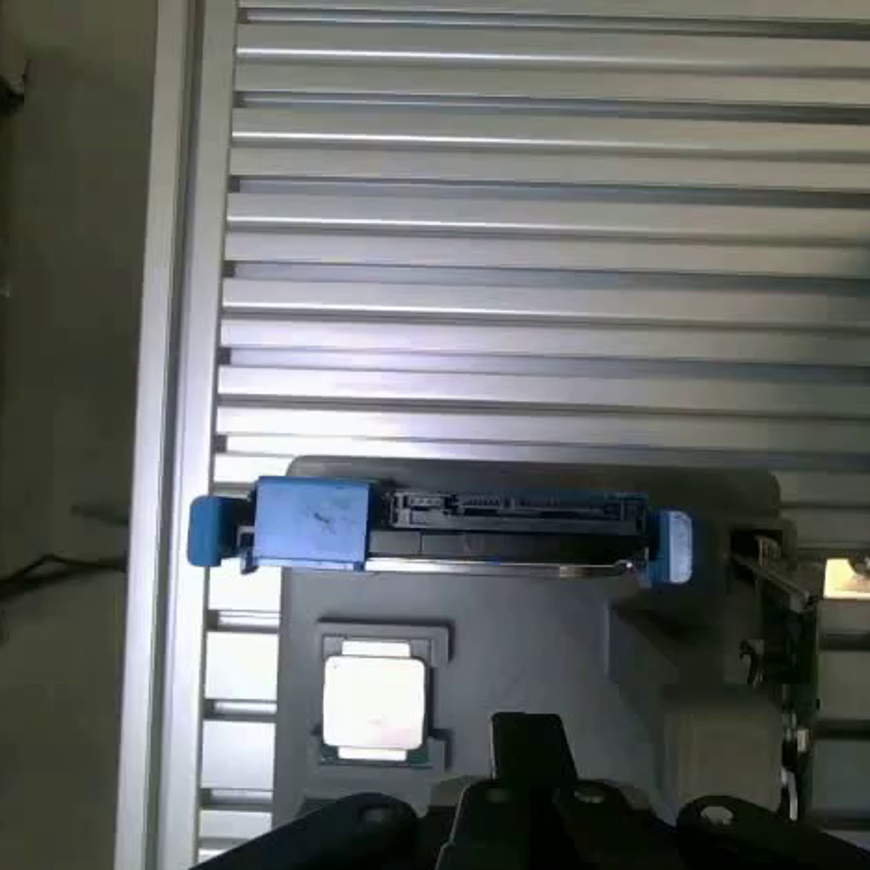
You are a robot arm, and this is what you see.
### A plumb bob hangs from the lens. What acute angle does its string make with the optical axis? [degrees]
6°

